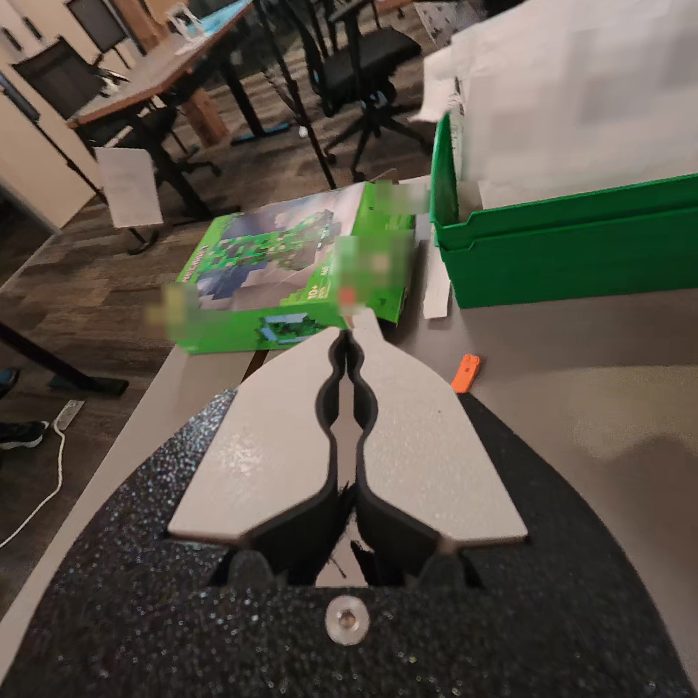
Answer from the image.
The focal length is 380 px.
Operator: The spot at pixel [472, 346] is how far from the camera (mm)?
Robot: Approx. 393 mm
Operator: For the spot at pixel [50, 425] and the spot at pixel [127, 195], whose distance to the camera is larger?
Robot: The spot at pixel [127, 195]
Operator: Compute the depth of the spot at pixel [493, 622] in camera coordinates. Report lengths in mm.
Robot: Approx. 49 mm
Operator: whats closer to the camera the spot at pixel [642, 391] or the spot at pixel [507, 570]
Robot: The spot at pixel [507, 570]
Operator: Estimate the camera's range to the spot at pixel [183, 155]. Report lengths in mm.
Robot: Approx. 3414 mm
